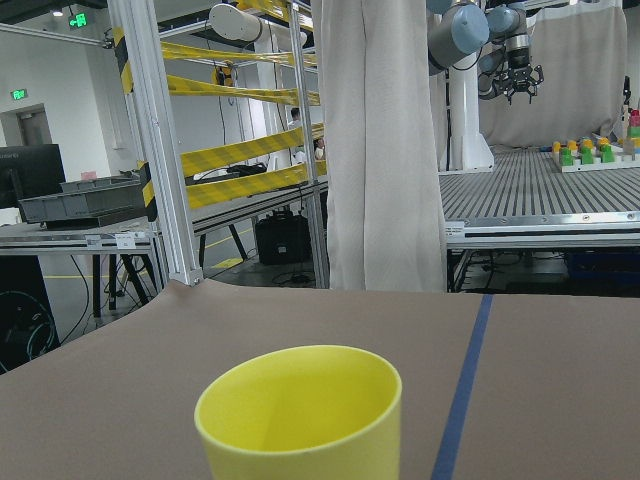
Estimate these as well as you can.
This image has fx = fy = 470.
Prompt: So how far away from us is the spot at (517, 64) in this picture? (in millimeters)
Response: 1687 millimeters

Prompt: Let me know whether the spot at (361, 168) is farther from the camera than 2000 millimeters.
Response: no

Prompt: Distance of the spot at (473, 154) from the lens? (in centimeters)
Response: 212.2 centimeters

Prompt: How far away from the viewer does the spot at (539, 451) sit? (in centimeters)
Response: 25.6 centimeters

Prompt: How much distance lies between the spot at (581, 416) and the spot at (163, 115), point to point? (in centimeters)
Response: 54.2 centimeters

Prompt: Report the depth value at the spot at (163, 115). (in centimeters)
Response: 59.0 centimeters

